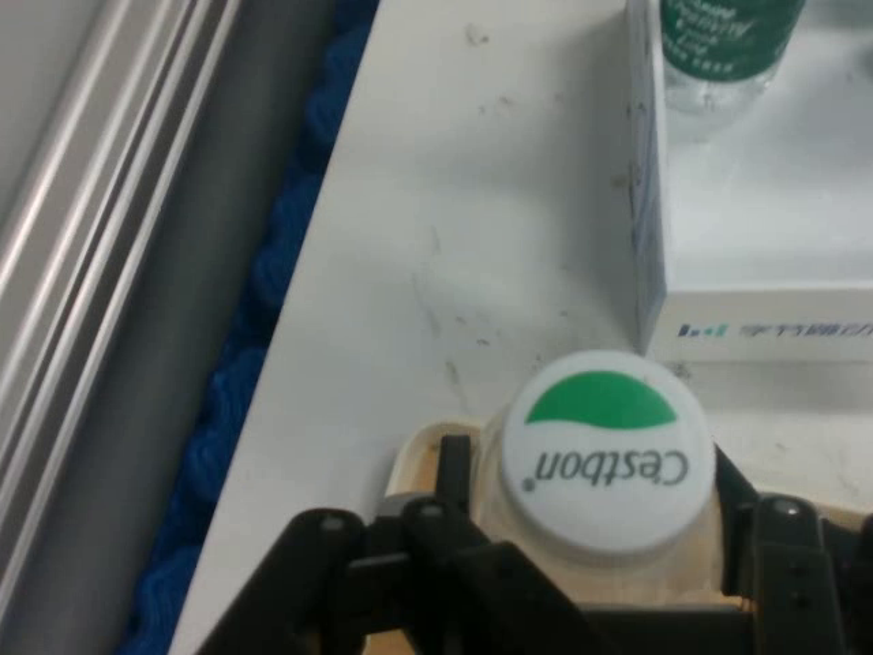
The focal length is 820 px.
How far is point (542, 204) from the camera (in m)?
0.398
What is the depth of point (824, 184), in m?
0.382
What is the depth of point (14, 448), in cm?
44.3
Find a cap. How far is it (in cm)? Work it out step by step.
Position in the image: (607, 450)
Endpoints: (501, 453), (714, 453)
Size in pixels = 714 - 501 = 213 px
Actual size ≈ 3.7 cm
Distance = focal length × actual size / size in pixels = 820 × 3.7 / 213 = 14.2 cm
